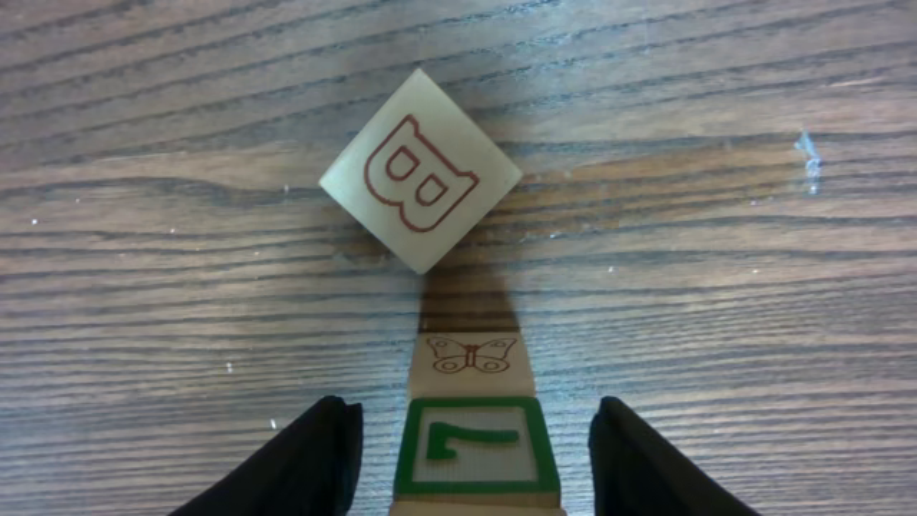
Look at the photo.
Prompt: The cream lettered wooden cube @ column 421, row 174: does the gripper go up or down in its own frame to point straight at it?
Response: up

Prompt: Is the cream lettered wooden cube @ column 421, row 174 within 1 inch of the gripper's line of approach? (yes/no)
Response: no

